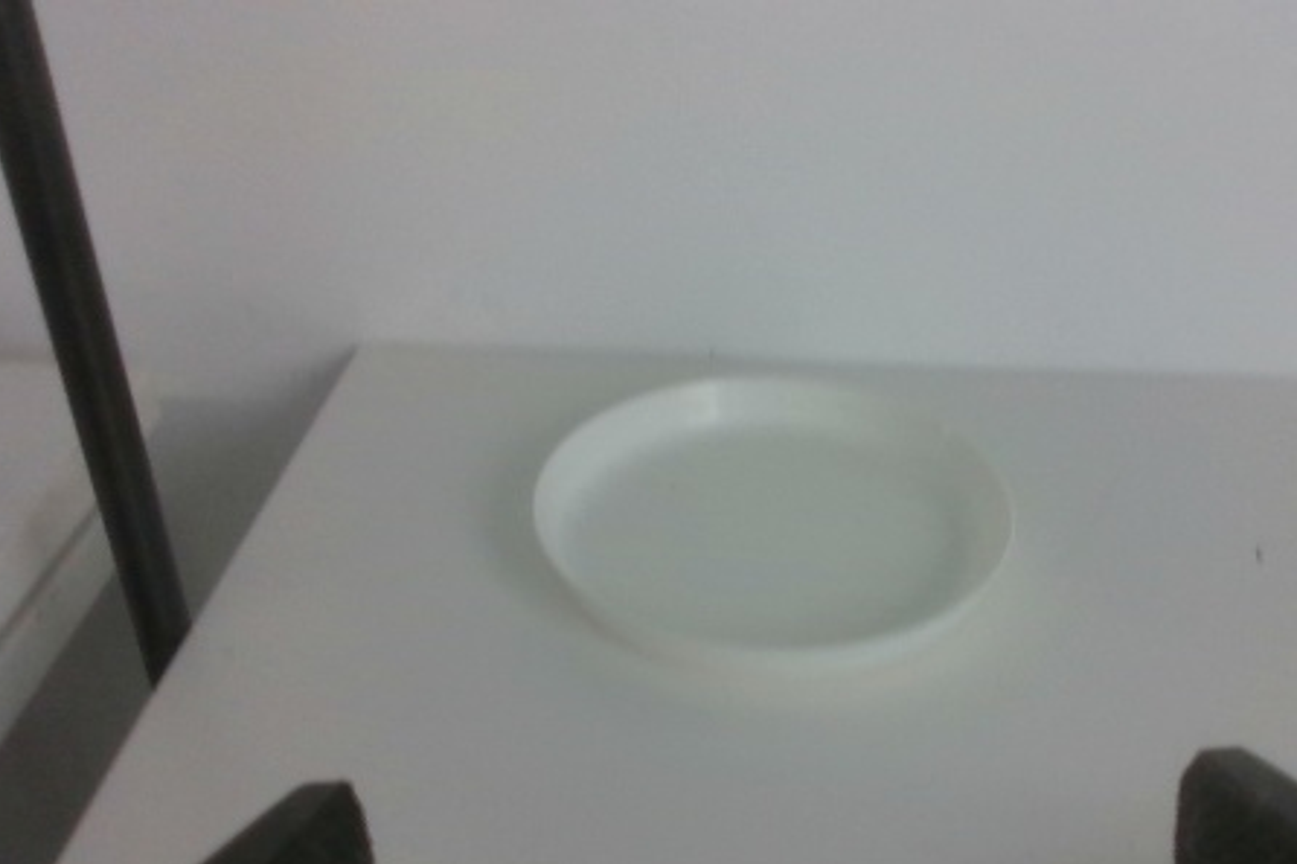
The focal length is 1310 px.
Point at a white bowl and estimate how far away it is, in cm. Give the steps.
Location: (775, 525)
Edges: (533, 528), (1010, 528)
Span in the image = 1010 − 533 = 477 px
Actual span ≈ 18.8 cm
Distance = focal length × actual span / span in the image = 1310 × 18.8 / 477 = 51.6 cm
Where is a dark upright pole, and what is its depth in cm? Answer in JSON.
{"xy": [77, 321], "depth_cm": 39.9}
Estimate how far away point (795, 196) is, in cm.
60.8
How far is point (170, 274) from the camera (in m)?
0.634
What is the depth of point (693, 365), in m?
0.652
